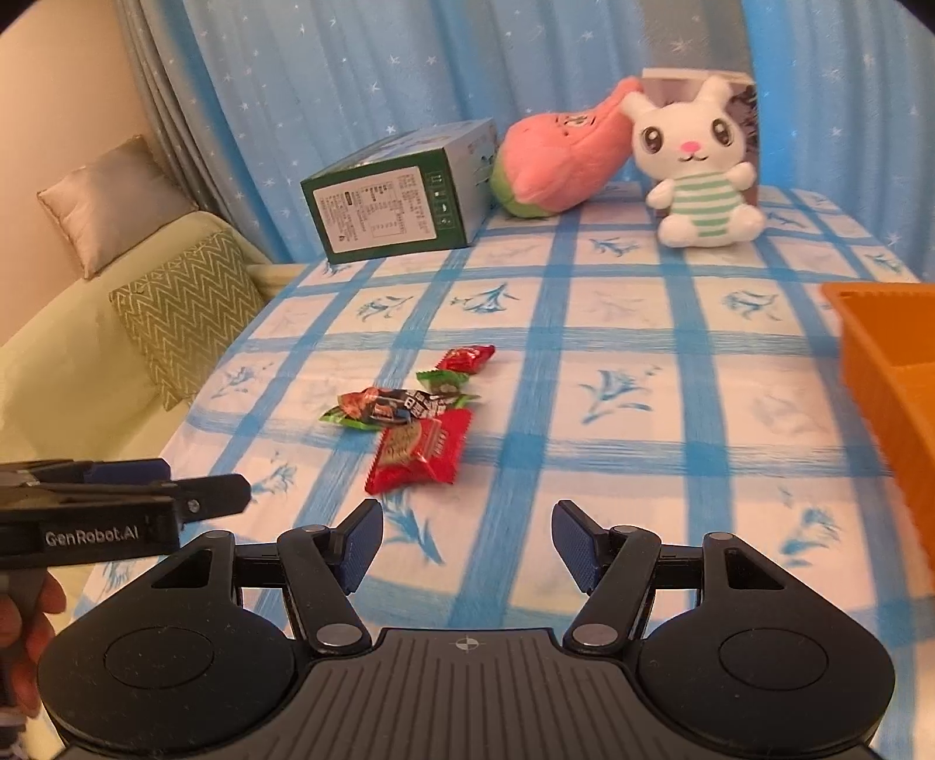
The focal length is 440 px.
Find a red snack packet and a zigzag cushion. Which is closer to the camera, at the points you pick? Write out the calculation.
Red snack packet: at (416, 452), depth ≈ 24.3 cm
Zigzag cushion: at (183, 312), depth ≈ 95.6 cm
Comparison: 24.3 < 95.6
Closer to the camera: red snack packet
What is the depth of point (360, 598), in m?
0.22
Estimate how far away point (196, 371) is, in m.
1.00
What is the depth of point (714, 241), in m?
0.37
